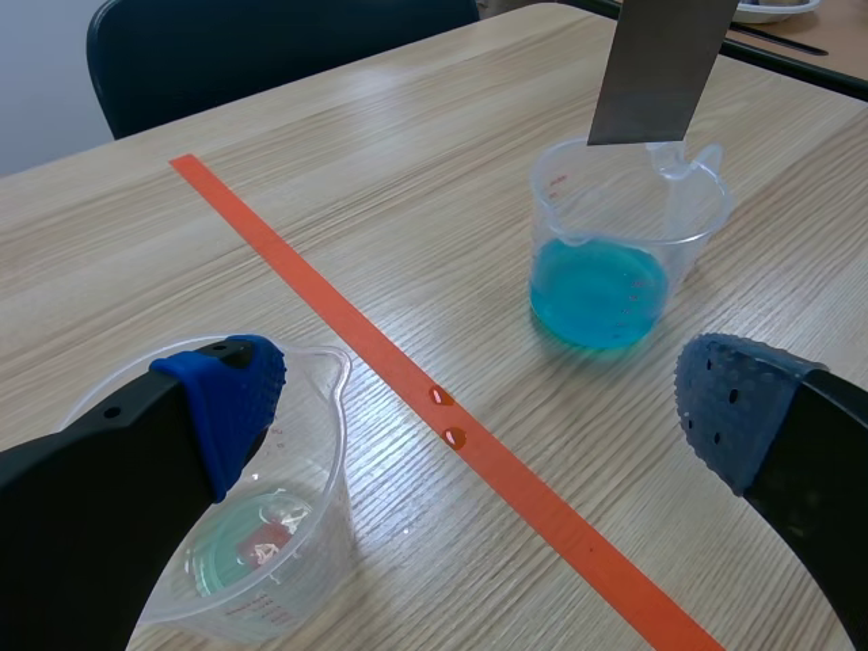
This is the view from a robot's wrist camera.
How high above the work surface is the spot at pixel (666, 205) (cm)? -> about 5.7 cm
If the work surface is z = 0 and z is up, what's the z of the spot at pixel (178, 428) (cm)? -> about 15.7 cm
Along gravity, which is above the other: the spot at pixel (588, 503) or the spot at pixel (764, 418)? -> the spot at pixel (764, 418)
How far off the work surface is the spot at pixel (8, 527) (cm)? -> about 17.4 cm
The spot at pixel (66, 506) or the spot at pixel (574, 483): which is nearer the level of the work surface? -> the spot at pixel (574, 483)
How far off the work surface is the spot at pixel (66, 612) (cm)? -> about 15.9 cm
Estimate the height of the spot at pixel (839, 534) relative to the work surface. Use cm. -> about 15.4 cm
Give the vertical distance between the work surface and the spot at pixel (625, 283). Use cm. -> about 5.6 cm
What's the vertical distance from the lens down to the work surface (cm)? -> about 23.0 cm
